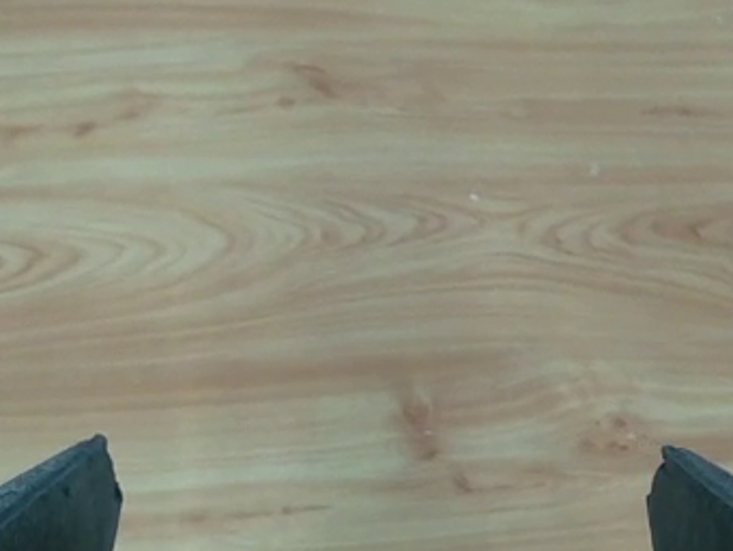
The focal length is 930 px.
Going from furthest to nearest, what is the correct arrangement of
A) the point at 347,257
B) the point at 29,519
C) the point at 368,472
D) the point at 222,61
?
the point at 222,61, the point at 347,257, the point at 368,472, the point at 29,519

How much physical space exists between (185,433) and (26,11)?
22.9cm

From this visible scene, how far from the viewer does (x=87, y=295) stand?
1.367 feet

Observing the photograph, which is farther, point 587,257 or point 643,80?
point 643,80

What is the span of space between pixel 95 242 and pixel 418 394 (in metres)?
0.161

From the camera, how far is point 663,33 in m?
0.504

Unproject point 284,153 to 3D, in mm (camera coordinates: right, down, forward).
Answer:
(-39, -57, 454)

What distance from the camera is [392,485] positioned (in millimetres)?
394

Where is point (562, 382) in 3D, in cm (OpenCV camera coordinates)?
(8.9, 4.9, 42.0)

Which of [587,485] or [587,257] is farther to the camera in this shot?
[587,257]

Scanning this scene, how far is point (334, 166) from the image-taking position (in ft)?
1.488

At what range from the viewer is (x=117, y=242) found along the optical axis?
428mm

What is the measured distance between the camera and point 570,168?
0.465 meters

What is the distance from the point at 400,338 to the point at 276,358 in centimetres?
5.7

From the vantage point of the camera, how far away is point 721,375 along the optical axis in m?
0.428

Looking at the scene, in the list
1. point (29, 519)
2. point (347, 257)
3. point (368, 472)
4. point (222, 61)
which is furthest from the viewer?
point (222, 61)

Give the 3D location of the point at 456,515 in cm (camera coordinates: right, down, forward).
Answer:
(3.9, 10.3, 39.1)

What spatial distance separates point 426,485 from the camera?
0.395 m

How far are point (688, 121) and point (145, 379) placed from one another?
301mm

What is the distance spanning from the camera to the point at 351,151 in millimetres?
458

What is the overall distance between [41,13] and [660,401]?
0.352 m

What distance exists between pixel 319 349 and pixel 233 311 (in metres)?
0.042

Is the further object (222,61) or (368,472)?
(222,61)
